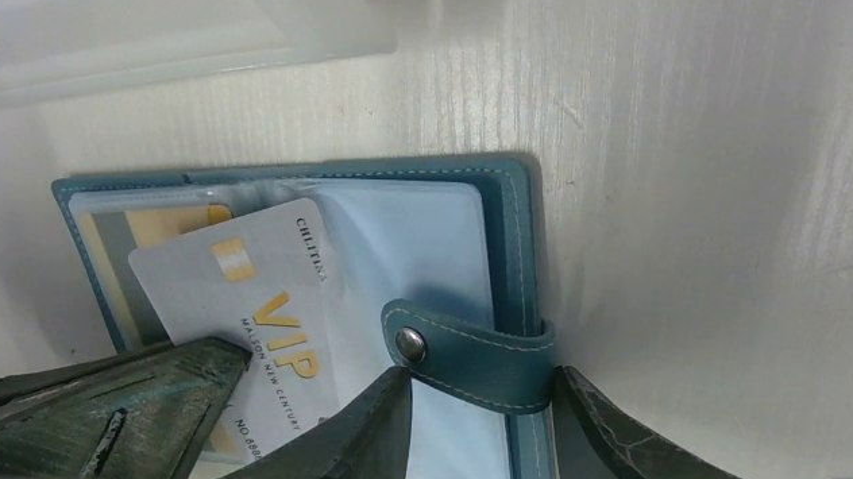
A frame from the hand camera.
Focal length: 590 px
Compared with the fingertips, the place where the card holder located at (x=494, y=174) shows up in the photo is higher.
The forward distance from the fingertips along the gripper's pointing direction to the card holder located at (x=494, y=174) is 2.7 centimeters.
